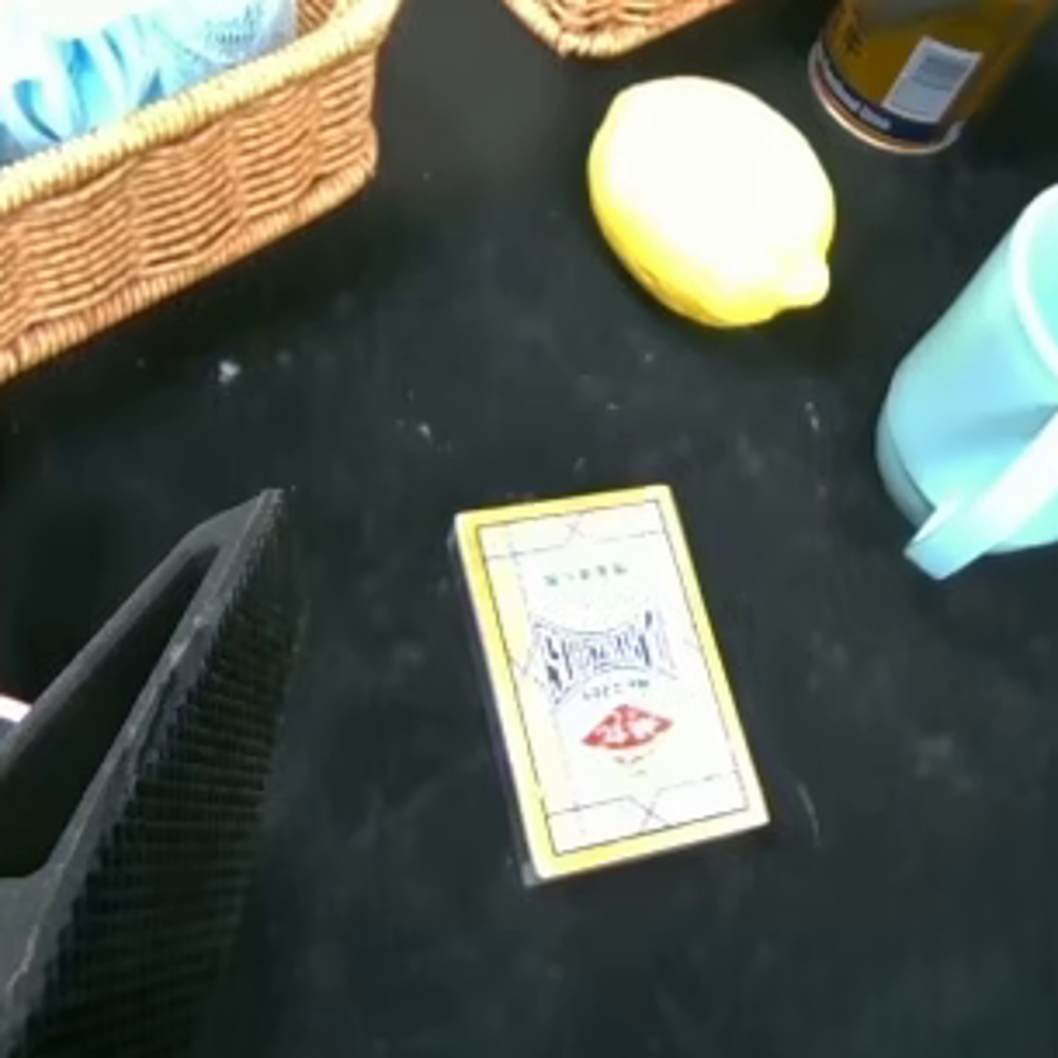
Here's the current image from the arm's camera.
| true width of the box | 6 cm |
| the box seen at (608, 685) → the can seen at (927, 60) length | 25 cm |
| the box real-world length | 10 cm |
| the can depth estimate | 39 cm |
